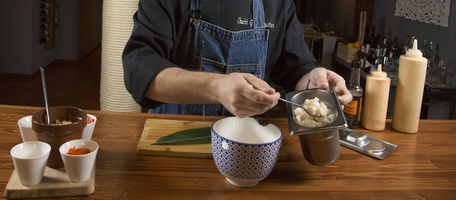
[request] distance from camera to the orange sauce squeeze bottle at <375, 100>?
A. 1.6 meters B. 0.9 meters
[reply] A
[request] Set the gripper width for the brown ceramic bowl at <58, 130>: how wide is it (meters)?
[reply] 0.1 meters
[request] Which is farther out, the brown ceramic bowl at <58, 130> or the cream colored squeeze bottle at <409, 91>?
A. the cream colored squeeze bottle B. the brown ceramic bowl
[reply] A
